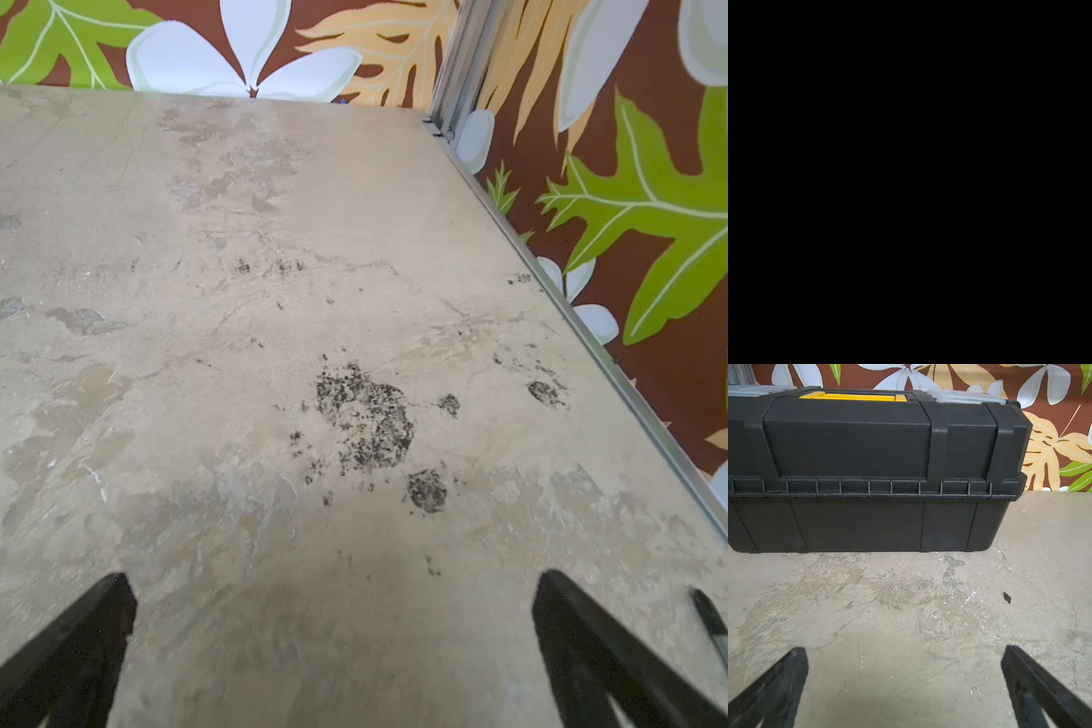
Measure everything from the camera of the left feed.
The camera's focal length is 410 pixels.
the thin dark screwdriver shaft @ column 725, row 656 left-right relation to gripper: right
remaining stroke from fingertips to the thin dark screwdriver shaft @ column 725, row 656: 0.036 m
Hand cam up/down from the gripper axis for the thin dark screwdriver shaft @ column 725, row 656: down
